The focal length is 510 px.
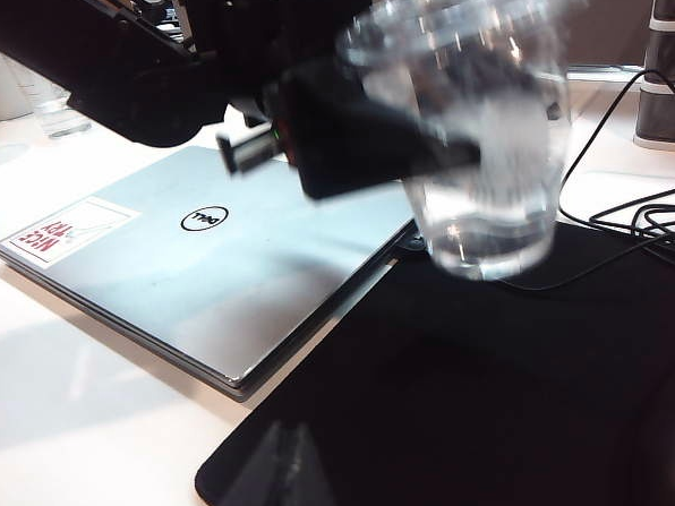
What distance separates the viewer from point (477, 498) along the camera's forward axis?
8.37 inches

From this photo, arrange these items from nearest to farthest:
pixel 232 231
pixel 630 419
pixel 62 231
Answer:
pixel 630 419 < pixel 232 231 < pixel 62 231

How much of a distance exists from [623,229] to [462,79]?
229 mm

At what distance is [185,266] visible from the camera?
1.233 ft

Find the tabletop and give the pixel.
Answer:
(62, 418)

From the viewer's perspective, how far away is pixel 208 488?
0.238 meters

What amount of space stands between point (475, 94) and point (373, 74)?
4.0cm

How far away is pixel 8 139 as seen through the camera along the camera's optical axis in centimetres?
81.0

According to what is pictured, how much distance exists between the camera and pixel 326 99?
0.209 m

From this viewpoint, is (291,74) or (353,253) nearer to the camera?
(291,74)

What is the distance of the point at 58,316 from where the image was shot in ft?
1.254

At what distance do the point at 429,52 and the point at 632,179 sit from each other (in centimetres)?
30.4

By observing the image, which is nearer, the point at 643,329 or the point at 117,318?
the point at 643,329

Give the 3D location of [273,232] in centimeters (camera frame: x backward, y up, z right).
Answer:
(-39.6, 1.6, -4.9)

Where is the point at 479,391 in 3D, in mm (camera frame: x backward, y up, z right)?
(-257, -68, 70)

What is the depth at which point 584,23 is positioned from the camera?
582mm

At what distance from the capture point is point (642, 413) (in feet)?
0.758

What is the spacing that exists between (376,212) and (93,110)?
20.4 centimetres
